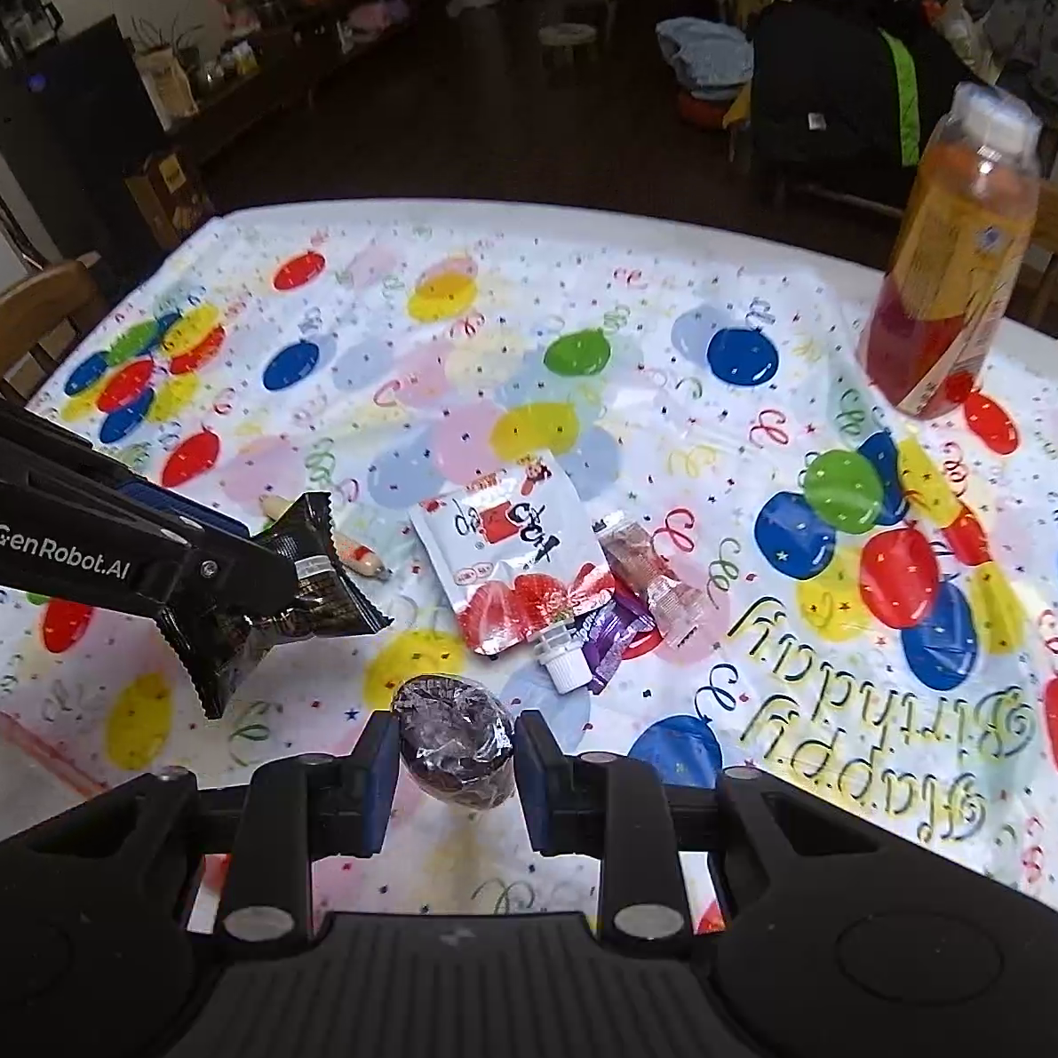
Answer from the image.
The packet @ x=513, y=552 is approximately 6.8 cm in width.
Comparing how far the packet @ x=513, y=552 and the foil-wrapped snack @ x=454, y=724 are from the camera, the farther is the packet.
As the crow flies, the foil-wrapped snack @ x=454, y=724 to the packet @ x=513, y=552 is 13.4 cm.
